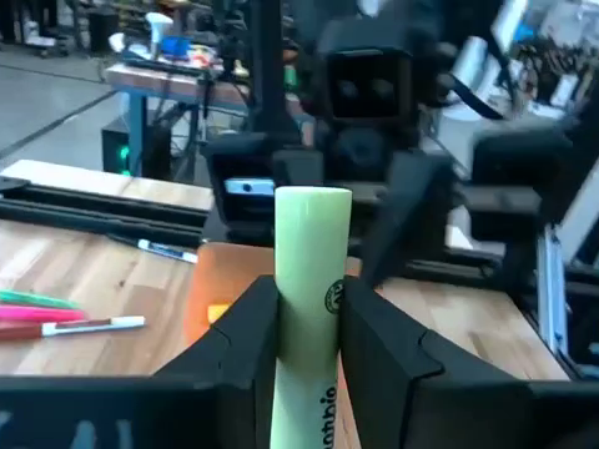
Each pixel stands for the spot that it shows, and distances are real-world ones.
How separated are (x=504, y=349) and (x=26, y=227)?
59.5cm

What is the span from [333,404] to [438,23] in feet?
0.747

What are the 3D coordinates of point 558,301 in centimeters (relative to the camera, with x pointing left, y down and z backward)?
(-31.7, 9.4, -51.1)

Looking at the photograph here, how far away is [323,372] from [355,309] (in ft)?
0.063

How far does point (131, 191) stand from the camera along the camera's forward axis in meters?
0.598

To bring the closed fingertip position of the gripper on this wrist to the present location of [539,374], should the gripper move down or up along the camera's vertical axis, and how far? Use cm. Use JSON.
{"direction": "down", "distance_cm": 14.1}

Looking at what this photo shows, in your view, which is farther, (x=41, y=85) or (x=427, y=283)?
(x=41, y=85)

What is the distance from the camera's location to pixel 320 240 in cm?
8.7

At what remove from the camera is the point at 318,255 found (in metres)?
0.087

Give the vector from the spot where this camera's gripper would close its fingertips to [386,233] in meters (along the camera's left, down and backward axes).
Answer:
(-0.034, -0.016, -0.068)

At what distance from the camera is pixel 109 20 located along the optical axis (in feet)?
15.245

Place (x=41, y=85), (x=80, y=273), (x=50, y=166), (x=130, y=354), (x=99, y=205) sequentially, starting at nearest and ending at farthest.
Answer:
(x=130, y=354) < (x=80, y=273) < (x=99, y=205) < (x=50, y=166) < (x=41, y=85)

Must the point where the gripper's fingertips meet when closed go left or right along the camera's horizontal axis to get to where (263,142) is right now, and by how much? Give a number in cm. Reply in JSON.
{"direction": "left", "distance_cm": 2.4}

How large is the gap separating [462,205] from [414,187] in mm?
35

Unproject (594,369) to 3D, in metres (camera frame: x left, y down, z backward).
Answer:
(-0.442, 0.218, -0.624)

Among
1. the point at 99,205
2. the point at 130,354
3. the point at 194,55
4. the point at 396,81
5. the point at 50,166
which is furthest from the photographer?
the point at 194,55

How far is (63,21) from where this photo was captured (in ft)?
14.901

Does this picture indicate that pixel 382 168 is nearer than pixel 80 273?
Yes

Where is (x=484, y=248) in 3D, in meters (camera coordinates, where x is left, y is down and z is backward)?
(-0.277, 0.037, -0.621)

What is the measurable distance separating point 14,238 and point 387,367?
537 mm

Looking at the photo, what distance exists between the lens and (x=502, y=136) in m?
0.199

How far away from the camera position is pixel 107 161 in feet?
6.506

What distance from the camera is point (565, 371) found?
0.457 metres

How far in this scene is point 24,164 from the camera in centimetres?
61.1

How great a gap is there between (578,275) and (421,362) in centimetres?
67.4

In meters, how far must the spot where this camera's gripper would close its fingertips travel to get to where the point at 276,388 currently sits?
0.025

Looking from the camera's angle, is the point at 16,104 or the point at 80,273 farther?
the point at 16,104
